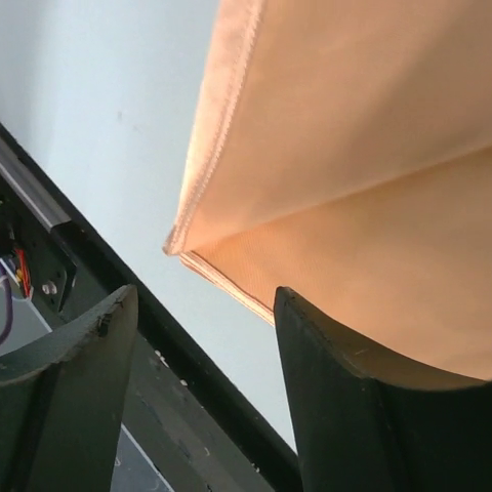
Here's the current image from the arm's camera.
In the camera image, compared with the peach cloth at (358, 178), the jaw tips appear lower.
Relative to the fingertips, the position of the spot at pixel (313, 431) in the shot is lower.
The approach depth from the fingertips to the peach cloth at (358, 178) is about 0.05 m.
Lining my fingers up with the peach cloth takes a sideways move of 0.06 m to the right.
